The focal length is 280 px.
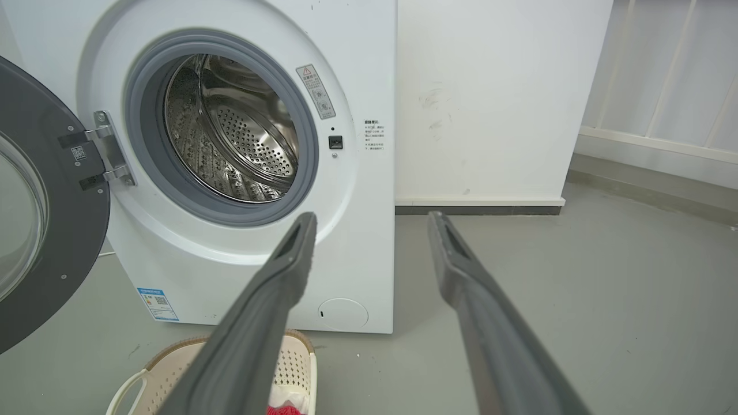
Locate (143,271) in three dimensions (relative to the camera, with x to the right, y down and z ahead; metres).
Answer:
(-0.503, 0.148, 0.633)

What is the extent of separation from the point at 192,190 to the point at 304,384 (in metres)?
0.451

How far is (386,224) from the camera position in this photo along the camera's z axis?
51.7 centimetres

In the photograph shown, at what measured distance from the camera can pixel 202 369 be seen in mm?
58

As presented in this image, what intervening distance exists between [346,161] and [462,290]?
418 mm

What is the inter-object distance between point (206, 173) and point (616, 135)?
1.764m

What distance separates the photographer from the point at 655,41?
112.4 centimetres

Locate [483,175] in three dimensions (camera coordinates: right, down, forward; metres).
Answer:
(0.443, -0.114, 1.078)

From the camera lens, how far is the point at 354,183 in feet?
1.583

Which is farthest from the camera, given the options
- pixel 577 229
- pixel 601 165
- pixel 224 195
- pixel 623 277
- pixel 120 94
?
pixel 601 165

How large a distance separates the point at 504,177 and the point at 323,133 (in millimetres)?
848

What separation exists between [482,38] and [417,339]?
0.888 m

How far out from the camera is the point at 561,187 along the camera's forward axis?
3.512 ft

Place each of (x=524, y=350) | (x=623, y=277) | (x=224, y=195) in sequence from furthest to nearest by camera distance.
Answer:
(x=623, y=277)
(x=224, y=195)
(x=524, y=350)

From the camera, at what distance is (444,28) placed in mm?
863

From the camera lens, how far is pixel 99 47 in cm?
43.0

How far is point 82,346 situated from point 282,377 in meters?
0.573

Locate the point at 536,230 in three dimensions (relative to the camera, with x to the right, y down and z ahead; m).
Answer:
(0.633, 0.094, 1.052)

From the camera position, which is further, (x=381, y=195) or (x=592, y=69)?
(x=592, y=69)

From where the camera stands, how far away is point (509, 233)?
1041mm

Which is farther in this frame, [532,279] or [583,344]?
[532,279]

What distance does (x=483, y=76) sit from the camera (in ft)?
3.009

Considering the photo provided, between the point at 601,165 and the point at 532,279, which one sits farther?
the point at 601,165
